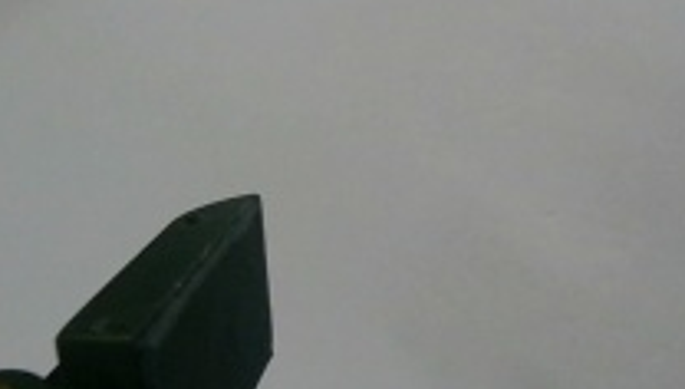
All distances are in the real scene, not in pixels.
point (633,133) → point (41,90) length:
23 cm
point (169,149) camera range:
26 cm
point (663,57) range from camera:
21 cm
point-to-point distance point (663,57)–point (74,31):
24 cm
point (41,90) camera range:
30 cm
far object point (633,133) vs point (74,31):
point (74,31)
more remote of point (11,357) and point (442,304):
point (11,357)
